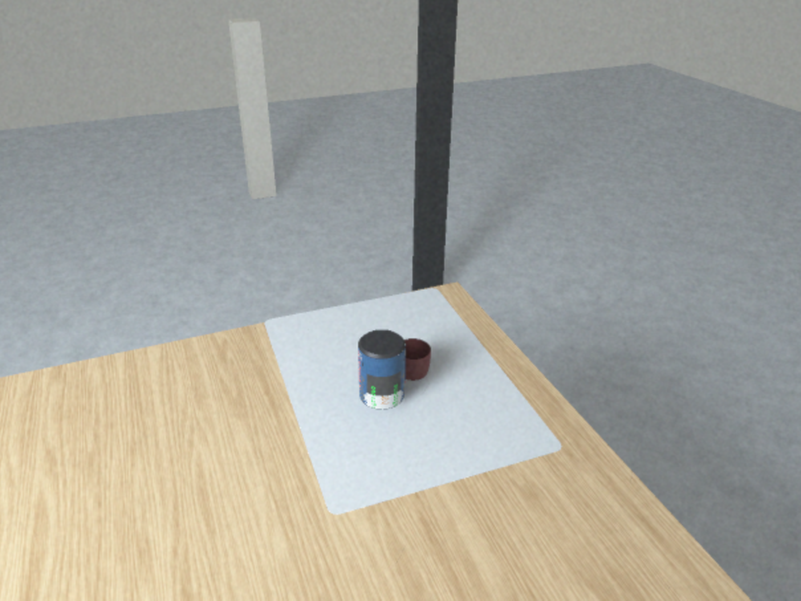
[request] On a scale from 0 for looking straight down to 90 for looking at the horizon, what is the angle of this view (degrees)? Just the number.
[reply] 57
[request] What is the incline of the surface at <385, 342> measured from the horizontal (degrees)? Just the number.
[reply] 0
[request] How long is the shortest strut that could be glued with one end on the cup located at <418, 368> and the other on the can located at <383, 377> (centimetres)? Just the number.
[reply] 1.6
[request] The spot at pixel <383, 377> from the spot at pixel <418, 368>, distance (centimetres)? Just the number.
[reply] 10.1
